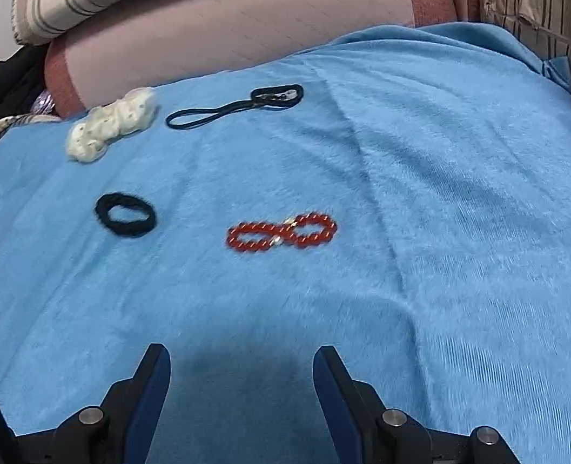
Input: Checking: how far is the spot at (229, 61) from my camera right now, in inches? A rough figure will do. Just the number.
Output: 20
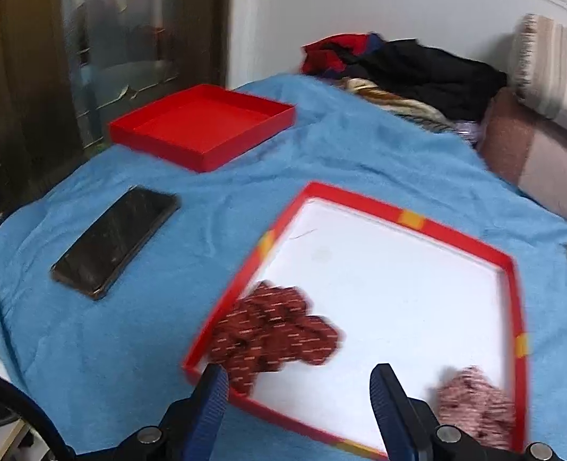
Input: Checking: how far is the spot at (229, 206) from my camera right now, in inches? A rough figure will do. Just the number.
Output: 15
